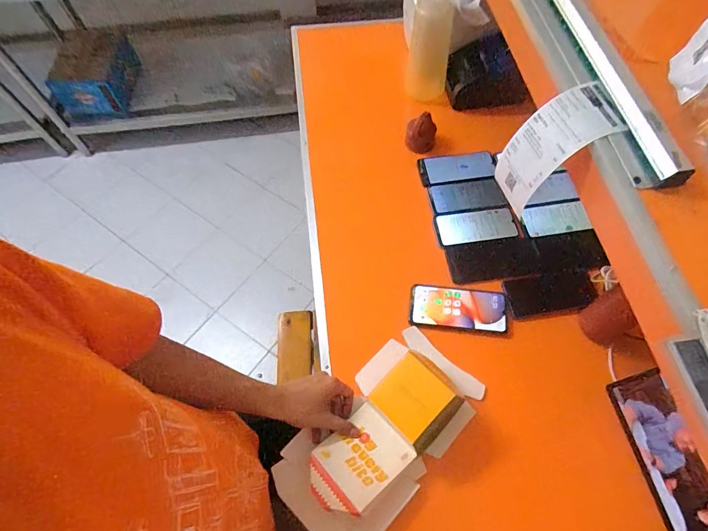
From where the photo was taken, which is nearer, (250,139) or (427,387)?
(427,387)

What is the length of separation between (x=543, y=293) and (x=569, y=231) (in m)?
0.13

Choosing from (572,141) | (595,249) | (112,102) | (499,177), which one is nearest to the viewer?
(572,141)

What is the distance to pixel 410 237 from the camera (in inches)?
43.91

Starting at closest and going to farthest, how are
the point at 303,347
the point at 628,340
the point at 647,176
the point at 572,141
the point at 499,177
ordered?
1. the point at 647,176
2. the point at 572,141
3. the point at 499,177
4. the point at 628,340
5. the point at 303,347

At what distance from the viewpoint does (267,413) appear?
531 mm

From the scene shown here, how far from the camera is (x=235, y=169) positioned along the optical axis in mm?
1967

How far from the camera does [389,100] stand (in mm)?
1339

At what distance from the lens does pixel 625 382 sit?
54.7cm

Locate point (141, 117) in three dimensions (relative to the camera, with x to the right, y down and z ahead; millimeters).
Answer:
(-947, -663, 1860)

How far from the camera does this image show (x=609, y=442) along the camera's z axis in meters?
0.56

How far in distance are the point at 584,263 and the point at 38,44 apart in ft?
8.43

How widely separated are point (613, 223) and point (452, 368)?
0.34 meters

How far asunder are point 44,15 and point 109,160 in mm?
597

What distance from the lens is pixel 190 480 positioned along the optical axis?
31.8 centimetres

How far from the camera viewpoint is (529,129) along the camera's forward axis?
0.45 metres

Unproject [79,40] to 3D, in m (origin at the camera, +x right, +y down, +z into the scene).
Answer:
(-1.206, -0.996, 1.872)

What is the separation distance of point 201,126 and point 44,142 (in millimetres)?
626

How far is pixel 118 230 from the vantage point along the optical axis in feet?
6.16

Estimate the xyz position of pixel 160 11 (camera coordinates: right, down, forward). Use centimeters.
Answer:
(-80.9, -107.5, 176.4)

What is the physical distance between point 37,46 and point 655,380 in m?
2.74

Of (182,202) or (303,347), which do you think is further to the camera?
(182,202)
